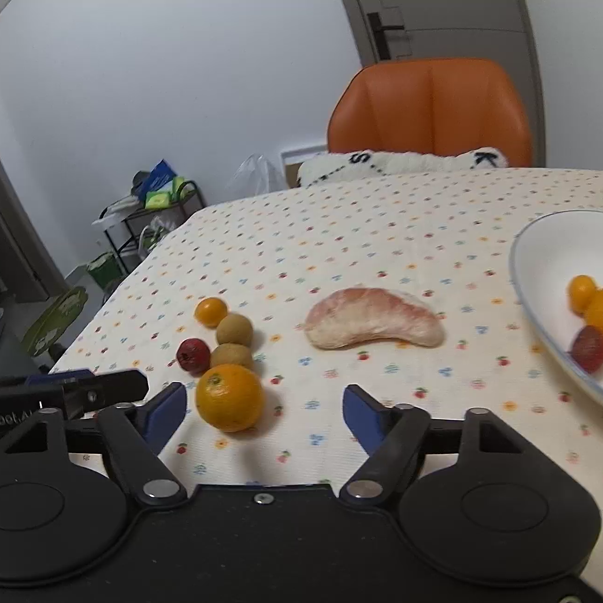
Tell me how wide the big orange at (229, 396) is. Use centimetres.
about 3.7 cm
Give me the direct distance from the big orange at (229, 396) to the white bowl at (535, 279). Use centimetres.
about 20.3 cm
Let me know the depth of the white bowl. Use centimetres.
about 17.2 cm
